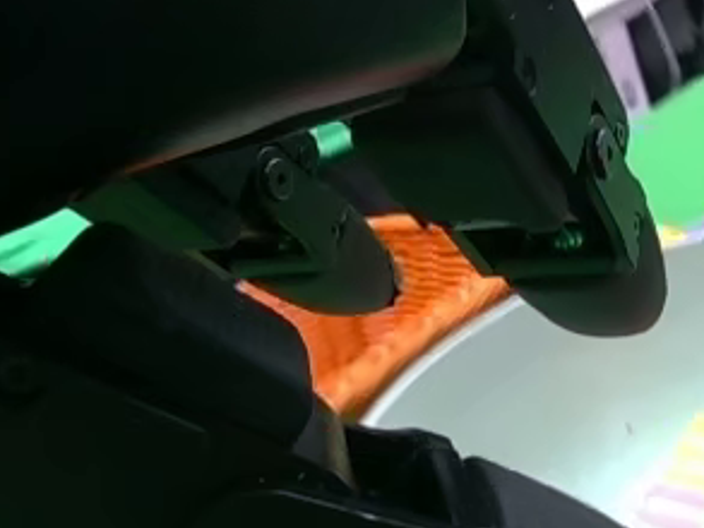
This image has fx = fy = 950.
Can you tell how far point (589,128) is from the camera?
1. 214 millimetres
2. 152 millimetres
2.
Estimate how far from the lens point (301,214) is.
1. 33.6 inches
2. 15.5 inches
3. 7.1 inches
3.
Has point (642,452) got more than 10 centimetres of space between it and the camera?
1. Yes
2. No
1.
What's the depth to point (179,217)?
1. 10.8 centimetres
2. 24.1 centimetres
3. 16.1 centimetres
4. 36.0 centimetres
3.
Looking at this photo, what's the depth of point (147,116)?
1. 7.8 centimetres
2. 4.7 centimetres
1.
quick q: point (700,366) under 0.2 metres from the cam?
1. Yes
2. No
2.
